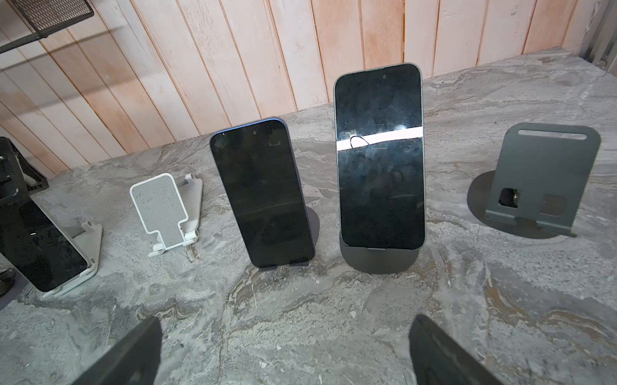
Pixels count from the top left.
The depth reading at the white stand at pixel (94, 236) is 40.4 cm.
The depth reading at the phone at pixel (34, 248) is 31.2 cm.
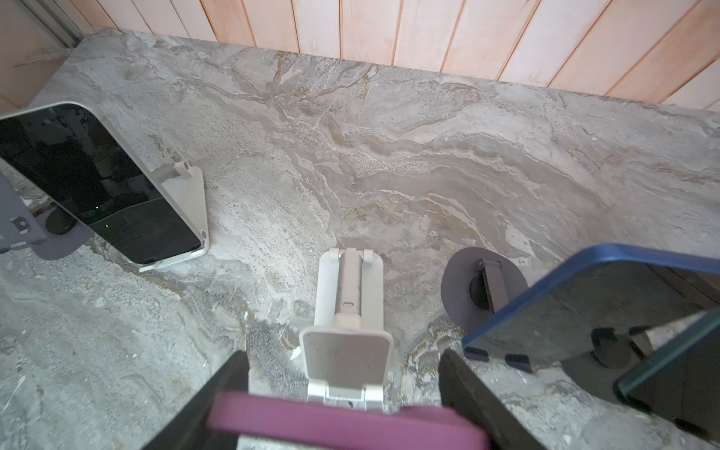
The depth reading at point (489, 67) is 33.9 cm.
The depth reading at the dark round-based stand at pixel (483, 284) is 25.0 cm.
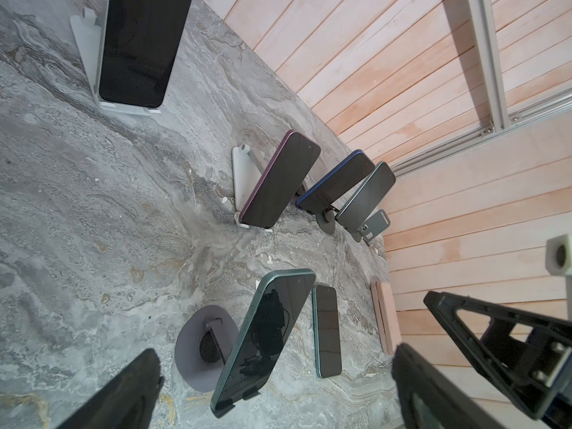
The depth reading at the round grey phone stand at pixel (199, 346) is 27.5 cm.
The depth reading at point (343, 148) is 78.8 cm.
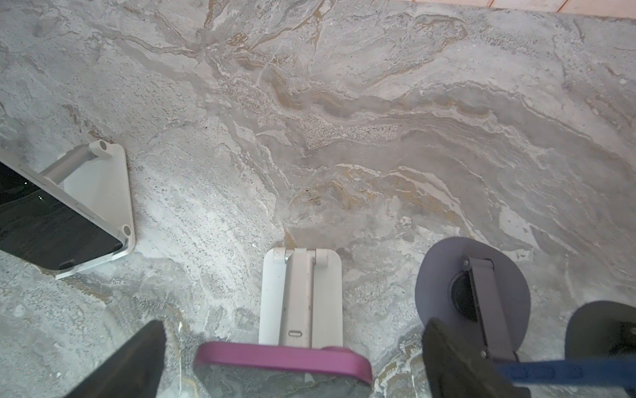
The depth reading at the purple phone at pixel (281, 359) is 10.3 cm.
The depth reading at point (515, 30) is 28.7 cm.
